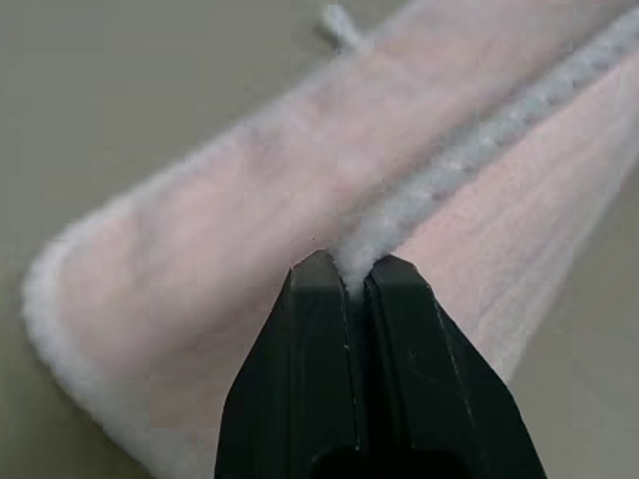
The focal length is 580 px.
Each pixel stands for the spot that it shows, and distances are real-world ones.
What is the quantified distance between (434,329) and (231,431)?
1.05 inches

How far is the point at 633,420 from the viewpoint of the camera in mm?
179

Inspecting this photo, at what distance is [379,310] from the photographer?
75 mm

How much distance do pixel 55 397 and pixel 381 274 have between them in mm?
129

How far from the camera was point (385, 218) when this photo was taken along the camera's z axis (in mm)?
97

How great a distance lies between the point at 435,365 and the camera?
67mm

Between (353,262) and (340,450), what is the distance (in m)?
0.034

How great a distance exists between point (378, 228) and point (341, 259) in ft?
0.036

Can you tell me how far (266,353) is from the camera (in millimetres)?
69

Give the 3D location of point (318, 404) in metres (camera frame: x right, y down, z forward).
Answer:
(0.000, 0.018, 0.062)

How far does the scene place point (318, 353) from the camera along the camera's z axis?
2.67 inches

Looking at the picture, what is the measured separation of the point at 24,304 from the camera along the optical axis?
189 mm

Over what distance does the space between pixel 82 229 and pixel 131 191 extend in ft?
0.087

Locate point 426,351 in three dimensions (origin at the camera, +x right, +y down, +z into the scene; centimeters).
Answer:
(1.2, 1.3, 6.8)

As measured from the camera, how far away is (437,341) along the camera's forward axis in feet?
0.229

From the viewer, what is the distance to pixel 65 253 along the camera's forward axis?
0.653 feet

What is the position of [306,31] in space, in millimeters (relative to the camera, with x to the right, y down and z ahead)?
(-8, -117, 321)
